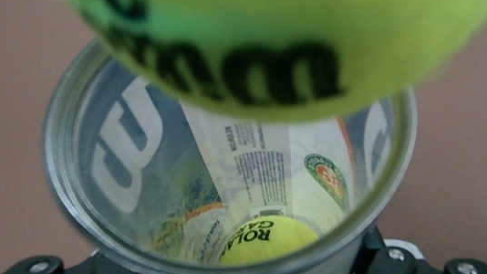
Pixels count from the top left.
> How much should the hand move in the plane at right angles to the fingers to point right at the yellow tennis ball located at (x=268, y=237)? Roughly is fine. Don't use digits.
Zero centimetres to the right, then one centimetre down.
